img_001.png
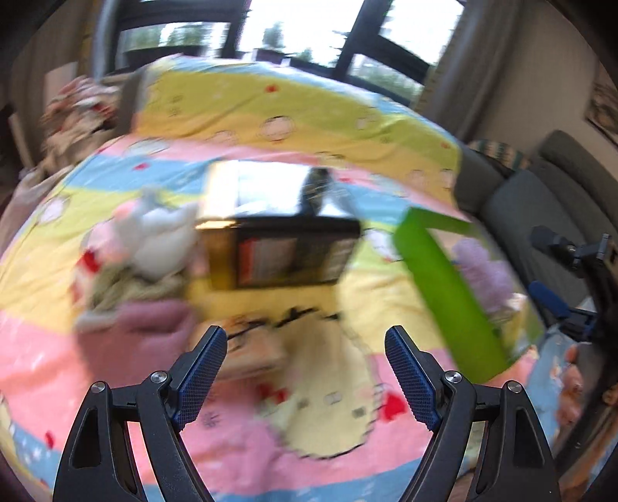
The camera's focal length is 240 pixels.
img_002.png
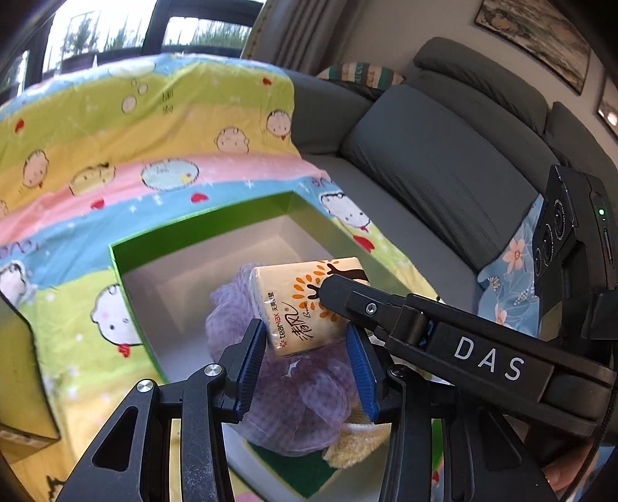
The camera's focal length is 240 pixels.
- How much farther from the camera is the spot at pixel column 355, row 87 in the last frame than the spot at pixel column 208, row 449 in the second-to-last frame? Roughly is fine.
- 583 mm
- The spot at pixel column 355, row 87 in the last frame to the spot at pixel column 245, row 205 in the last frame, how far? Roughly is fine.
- about 822 mm
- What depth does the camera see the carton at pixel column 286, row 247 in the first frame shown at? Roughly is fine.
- about 203 mm
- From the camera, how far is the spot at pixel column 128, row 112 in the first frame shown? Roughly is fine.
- about 381 mm
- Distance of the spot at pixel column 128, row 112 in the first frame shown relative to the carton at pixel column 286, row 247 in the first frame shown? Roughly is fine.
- about 597 mm
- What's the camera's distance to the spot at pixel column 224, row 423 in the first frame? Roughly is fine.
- about 146 mm
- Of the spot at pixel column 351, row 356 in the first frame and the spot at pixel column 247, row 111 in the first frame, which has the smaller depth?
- the spot at pixel column 351, row 356 in the first frame
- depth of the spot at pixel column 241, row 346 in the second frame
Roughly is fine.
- about 88 mm
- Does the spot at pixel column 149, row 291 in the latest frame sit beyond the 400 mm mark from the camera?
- no
